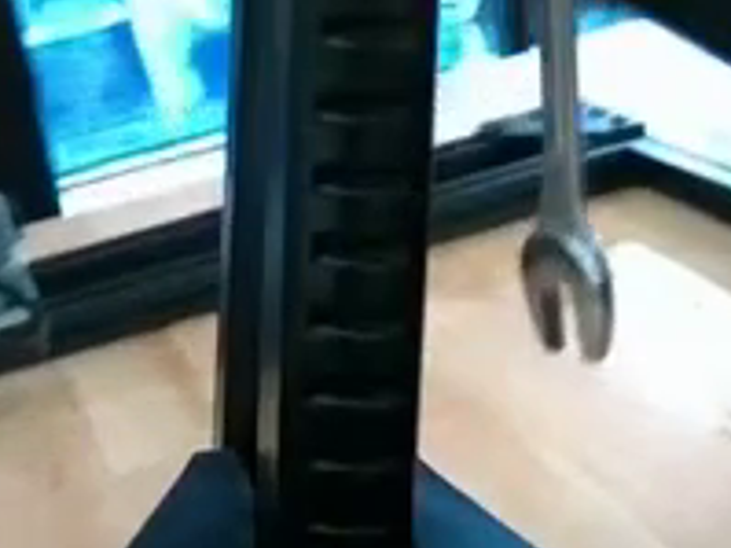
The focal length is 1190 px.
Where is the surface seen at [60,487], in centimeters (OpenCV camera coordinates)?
(-10.5, 7.3, 39.8)

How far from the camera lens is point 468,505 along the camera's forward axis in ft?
0.301

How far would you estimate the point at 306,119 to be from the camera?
8.1 centimetres

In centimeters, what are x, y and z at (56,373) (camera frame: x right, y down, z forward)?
(-12.8, 4.1, 47.9)

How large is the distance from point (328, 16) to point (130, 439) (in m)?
0.359

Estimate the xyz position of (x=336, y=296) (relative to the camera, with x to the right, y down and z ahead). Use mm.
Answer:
(-2, 2, 82)

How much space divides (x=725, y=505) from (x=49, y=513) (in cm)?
20.7

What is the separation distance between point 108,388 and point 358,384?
39.4 cm

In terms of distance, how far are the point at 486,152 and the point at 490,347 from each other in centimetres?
17.2

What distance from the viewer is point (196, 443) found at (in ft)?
1.353

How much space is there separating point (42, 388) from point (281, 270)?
41.0cm

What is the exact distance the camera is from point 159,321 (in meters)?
0.505

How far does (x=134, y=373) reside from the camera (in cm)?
46.9

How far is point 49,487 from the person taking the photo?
40.0cm

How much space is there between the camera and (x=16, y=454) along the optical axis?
1.382ft

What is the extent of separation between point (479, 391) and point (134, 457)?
122 millimetres

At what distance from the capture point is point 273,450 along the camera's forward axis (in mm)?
84

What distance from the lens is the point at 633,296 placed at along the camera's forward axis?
0.472 meters
